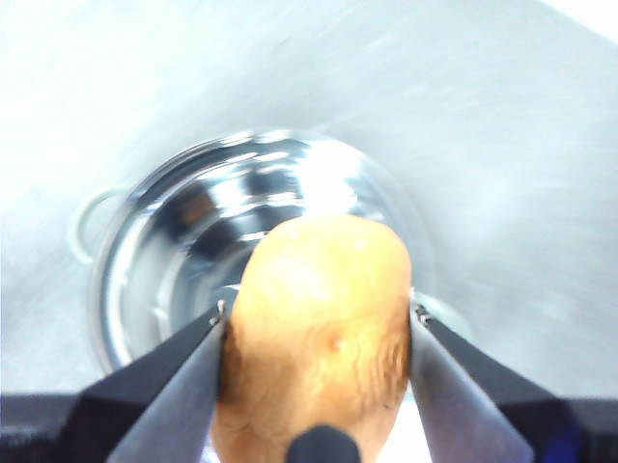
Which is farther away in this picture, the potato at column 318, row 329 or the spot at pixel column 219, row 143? That's the spot at pixel column 219, row 143.
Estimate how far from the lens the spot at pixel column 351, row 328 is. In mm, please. About 118 millimeters.
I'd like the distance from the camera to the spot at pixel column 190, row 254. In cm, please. About 39.6 centimeters from the camera.
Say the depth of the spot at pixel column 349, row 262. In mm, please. Roughly 123 millimeters from the viewpoint.
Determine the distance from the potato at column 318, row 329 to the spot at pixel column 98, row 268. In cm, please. Around 25.7 centimeters.
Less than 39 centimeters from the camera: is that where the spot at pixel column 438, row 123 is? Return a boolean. False
